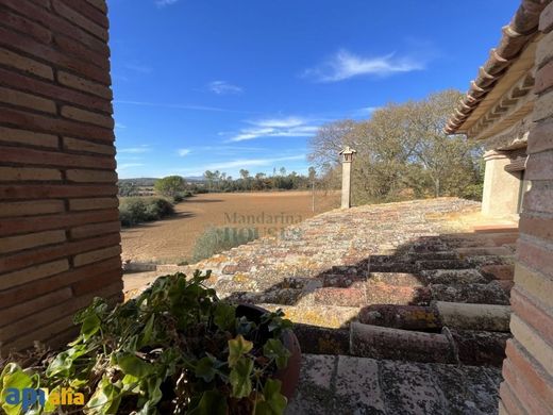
Query: What's the distance to the terracotta pot at (287, 343) from the camera position?
Result: Approx. 89.0 cm.
